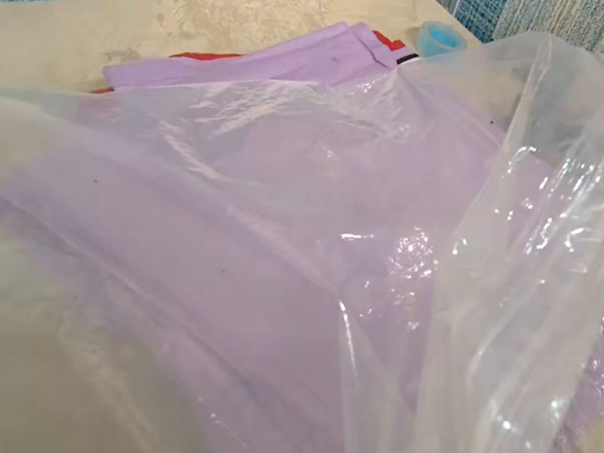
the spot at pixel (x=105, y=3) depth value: 494 millimetres
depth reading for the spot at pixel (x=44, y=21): 458 millimetres
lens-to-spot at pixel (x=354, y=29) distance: 451 millimetres
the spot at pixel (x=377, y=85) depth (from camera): 420 millimetres
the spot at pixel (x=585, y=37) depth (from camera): 562 millimetres
